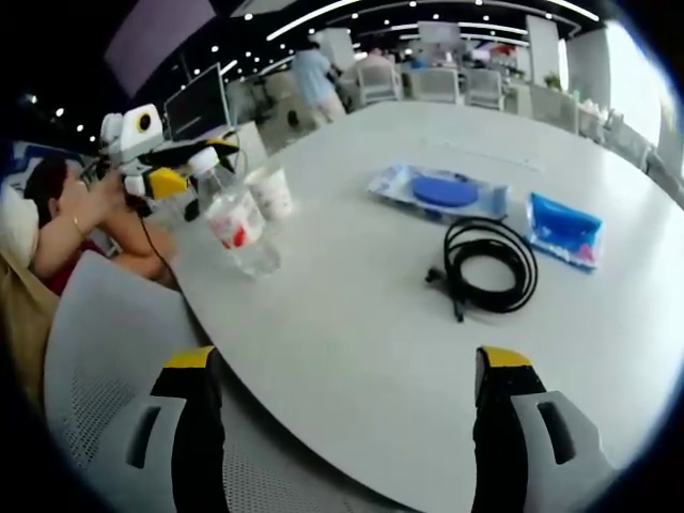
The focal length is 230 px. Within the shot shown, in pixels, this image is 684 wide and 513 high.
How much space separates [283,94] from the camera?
12.989 feet

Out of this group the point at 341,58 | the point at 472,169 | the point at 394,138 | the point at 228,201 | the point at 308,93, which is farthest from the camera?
the point at 341,58

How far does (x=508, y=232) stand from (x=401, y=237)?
0.492 feet

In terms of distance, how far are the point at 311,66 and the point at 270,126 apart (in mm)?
2936

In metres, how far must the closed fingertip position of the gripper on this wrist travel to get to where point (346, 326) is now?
0.089

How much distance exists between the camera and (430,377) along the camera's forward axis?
16.1 cm

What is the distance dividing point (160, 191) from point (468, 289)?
0.309 meters

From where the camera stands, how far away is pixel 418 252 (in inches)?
10.18

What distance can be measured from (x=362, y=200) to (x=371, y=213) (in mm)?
41

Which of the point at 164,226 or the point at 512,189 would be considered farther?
the point at 164,226

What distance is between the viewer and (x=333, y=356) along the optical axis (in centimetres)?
19.5

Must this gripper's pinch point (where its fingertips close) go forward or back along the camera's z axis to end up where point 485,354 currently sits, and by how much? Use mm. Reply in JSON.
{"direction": "back", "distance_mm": 40}

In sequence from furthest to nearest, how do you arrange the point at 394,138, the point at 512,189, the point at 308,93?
the point at 308,93
the point at 394,138
the point at 512,189

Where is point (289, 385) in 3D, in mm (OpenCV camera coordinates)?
(-53, 123, 181)

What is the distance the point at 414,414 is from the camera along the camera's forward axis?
0.142 m

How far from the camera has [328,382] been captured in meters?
0.178

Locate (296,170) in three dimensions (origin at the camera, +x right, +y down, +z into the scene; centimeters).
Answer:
(-12.0, -20.0, 51.8)

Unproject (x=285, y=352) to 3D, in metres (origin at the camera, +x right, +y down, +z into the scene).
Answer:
(-0.060, 0.100, 0.206)

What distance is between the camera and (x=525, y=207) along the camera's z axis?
267 millimetres

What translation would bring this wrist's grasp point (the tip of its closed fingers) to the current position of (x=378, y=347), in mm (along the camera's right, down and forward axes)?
(18, 31, 64)

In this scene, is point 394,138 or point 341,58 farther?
point 341,58

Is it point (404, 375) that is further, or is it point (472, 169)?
point (472, 169)

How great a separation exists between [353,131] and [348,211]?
444 millimetres

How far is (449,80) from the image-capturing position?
5.238 ft

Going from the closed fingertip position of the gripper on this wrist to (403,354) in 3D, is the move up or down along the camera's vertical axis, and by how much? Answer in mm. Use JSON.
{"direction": "down", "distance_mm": 34}

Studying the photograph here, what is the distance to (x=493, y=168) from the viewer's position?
35.8cm

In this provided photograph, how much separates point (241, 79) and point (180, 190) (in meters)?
5.506
